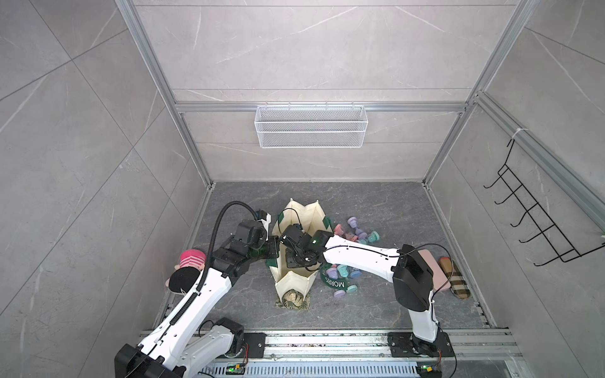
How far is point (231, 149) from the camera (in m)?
1.115
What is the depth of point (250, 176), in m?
1.249
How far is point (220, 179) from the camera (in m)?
1.267
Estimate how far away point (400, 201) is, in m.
1.157
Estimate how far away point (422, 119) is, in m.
1.001
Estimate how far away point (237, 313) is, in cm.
82.1
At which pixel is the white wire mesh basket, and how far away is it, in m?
(349, 127), 0.911 m
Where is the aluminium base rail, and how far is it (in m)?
(279, 352), 0.743 m
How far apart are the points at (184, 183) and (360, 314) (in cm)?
92.3
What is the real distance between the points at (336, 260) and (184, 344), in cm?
36.0
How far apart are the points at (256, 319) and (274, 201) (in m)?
0.542
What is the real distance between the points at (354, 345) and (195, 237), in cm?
78.3
